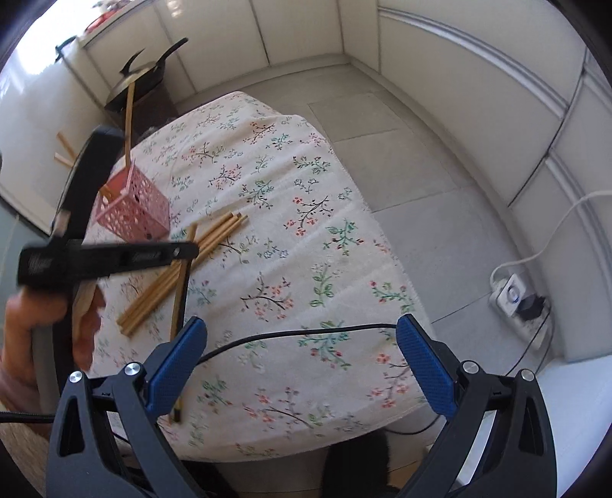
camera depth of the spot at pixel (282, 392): 0.197 m.
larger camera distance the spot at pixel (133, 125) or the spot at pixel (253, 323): The spot at pixel (133, 125).
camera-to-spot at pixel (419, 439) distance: 0.333 m.
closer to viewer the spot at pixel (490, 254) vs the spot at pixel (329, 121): The spot at pixel (490, 254).
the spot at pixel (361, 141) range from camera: 0.683 m.
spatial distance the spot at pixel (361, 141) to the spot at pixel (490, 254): 0.515 m.
